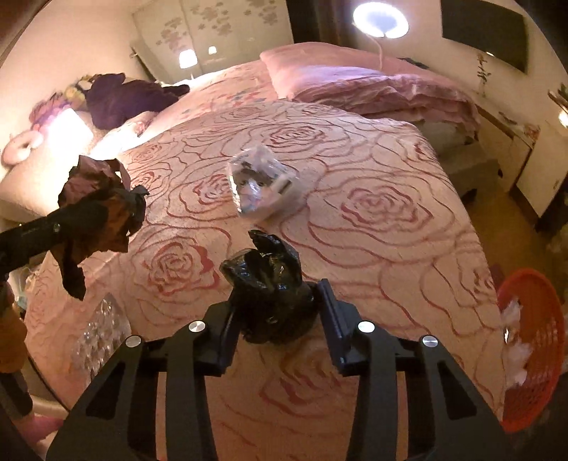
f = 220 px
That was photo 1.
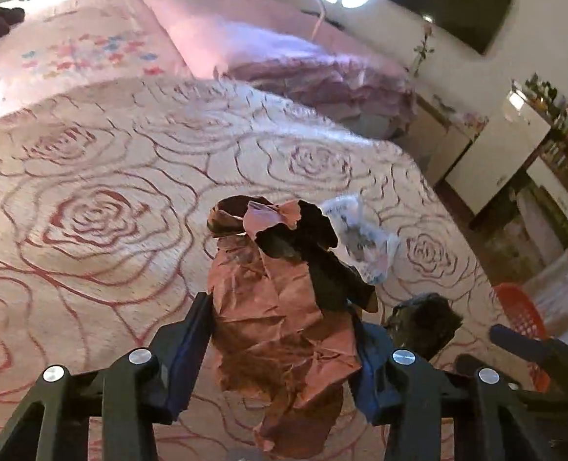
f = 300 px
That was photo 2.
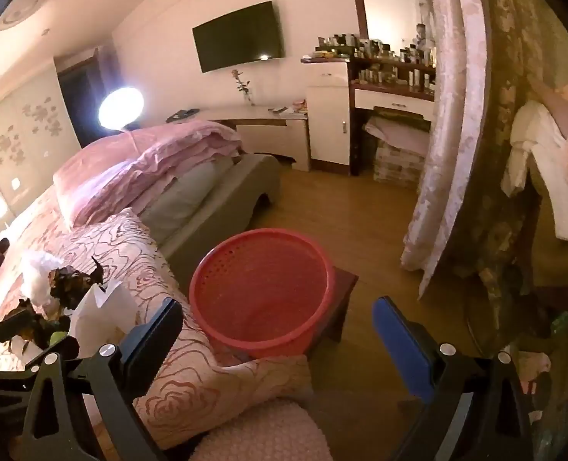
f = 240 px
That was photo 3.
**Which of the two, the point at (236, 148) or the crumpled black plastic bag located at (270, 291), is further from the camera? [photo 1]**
point at (236, 148)

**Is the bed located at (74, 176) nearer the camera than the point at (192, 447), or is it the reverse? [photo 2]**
point at (192, 447)

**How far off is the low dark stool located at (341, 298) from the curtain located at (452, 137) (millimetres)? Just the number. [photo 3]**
514

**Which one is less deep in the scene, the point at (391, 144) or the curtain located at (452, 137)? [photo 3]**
curtain located at (452, 137)

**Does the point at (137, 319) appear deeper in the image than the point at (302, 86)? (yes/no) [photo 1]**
no

